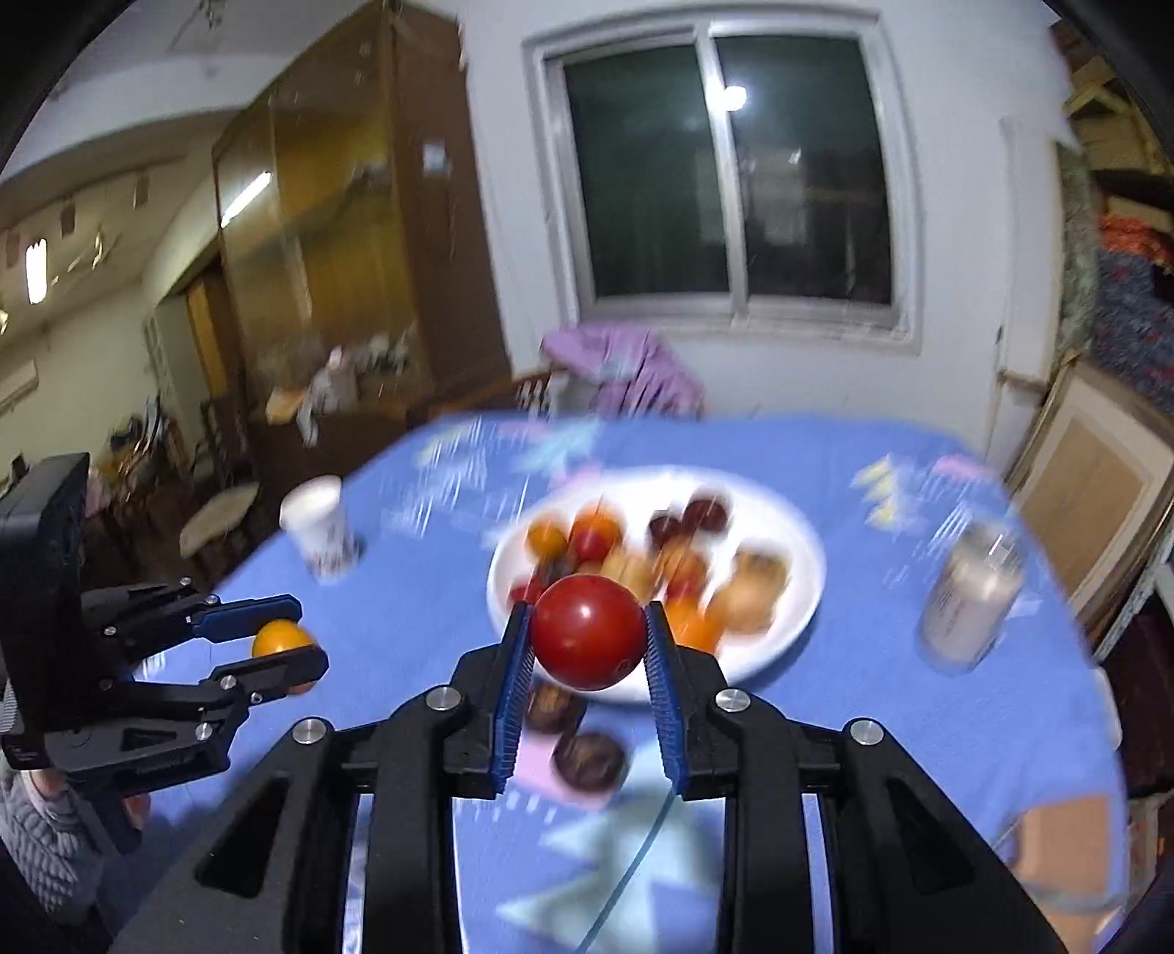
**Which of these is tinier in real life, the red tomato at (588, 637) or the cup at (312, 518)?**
the red tomato

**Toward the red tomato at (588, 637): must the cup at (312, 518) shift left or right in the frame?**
right

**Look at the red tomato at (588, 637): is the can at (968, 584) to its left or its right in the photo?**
right

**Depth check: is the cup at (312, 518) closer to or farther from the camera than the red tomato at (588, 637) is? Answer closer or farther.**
farther

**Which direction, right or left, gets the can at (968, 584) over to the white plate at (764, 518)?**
left

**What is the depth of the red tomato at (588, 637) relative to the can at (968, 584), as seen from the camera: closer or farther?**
closer

